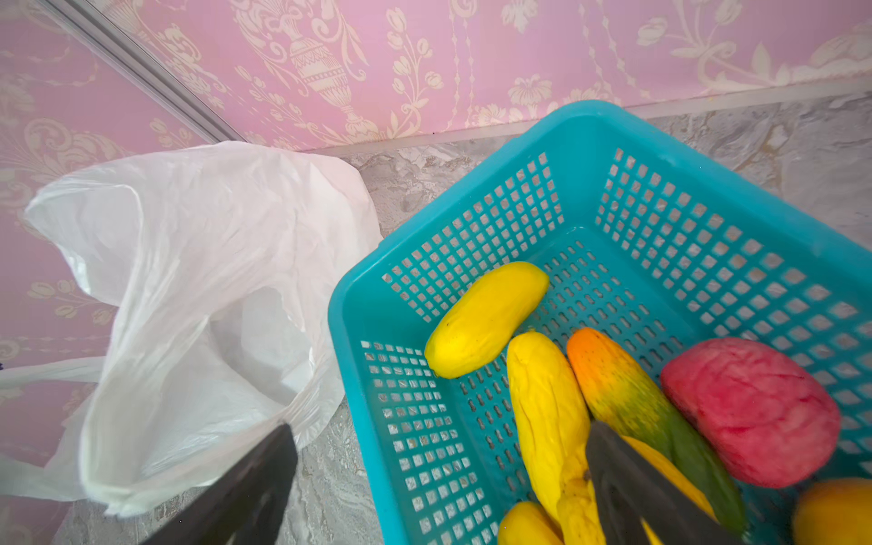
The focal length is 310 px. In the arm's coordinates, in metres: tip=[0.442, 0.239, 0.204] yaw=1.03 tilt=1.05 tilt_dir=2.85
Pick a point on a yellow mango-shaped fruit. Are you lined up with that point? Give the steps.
Yellow mango-shaped fruit: pixel (473, 332)
Spot straight below the gripper: (520, 449)
Gap right in the picture ~ -0.026 m
Gap up in the picture ~ 0.081 m
Picture right, in the arm's axes = (cos(yaw), sin(yaw)) = (cos(1.03), sin(1.03)) = (0.515, 0.857)
Picture up, in the arm's axes = (-sin(yaw), cos(yaw)) = (-0.857, 0.515)
Move = gap right * picture right + gap up * picture up = -0.026 * (0.515, 0.857) + 0.081 * (-0.857, 0.515) = (-0.083, 0.019) m
Goal = tip + move = (0.442, 0.239) + (-0.083, 0.019) = (0.359, 0.258) m
Length of the move = sqrt((-0.083)**2 + 0.019**2) = 0.085 m
Lined up (within 0.02 m)? 0.085 >= 0.02, so no
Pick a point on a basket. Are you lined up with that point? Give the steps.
Basket: pixel (676, 258)
Spot straight below the gripper: (520, 449)
Gap right in the picture ~ 0.127 m
Gap up in the picture ~ 0.107 m
Picture right, in the arm's axes = (cos(yaw), sin(yaw)) = (cos(1.03), sin(1.03)) = (0.515, 0.857)
Picture up, in the arm's axes = (-sin(yaw), cos(yaw)) = (-0.857, 0.515)
Move = gap right * picture right + gap up * picture up = 0.127 * (0.515, 0.857) + 0.107 * (-0.857, 0.515) = (-0.026, 0.164) m
Goal = tip + move = (0.442, 0.239) + (-0.026, 0.164) = (0.416, 0.403) m
Length of the move = sqrt((-0.026)**2 + 0.164**2) = 0.166 m
Lined up (within 0.02 m)? 0.166 >= 0.02, so no
